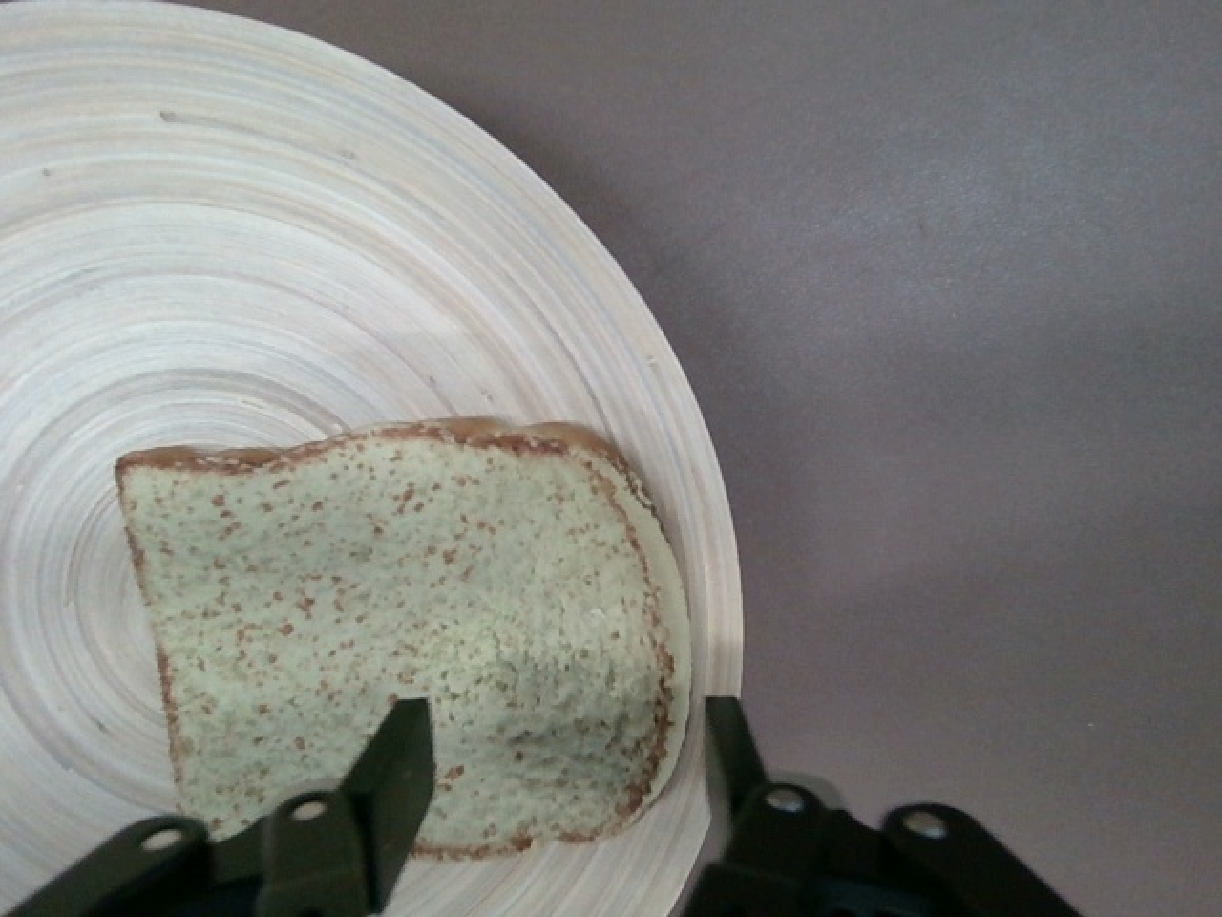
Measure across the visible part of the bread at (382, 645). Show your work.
Real size: about 12.3 cm
Edges: (160, 669), (686, 614)
Size in the image = sqrt((686 - 160)^2 + (669 - 614)^2) = 529 px
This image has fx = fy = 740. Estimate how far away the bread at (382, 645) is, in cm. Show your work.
Depth = focal length * real size / size in the image = 740 * 12.3 / 529 = 17.2 cm
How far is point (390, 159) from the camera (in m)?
0.169
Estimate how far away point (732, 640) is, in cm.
17.3
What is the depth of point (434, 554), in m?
0.160
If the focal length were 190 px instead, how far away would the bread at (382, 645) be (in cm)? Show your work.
Depth = focal length * real size / size in the image = 190 * 12.3 / 529 = 4.4 cm
